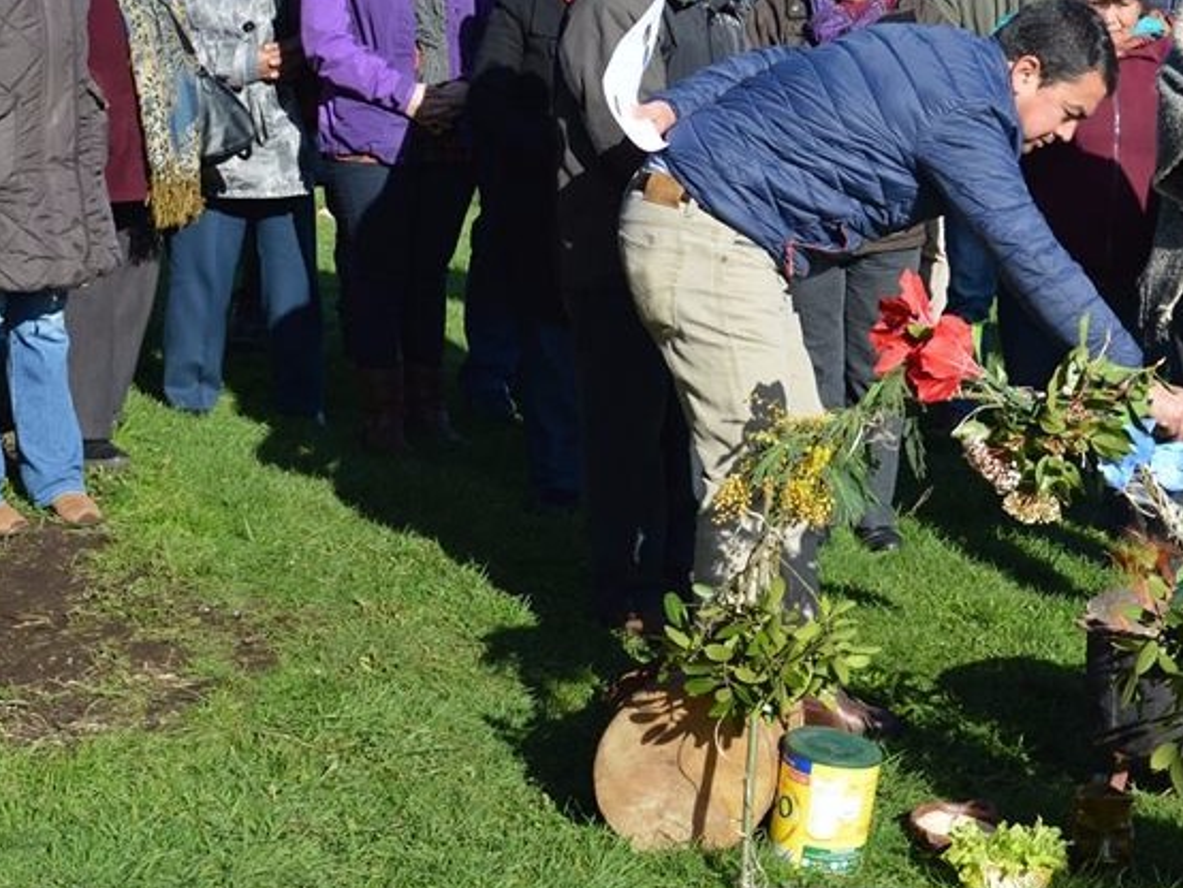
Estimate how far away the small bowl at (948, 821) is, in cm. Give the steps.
Endpoints: (916, 842), (991, 807)
Real size: about 18.5 cm
Apparent size = sqrt((991 - 916)^2 + (842 - 807)^2) = 83 px
Focal length: about 2310 px
Depth = focal length * real size / apparent size = 2310 * 18.5 / 83 = 514.9 cm
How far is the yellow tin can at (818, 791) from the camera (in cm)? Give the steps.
Endpoints: (836, 728), (814, 870)
Real size: about 30.5 cm
Apparent size = sqrt((836 - 814)^2 + (870 - 728)^2) = 144 px
Depth = focal length * real size / apparent size = 2310 * 30.5 / 144 = 489.3 cm
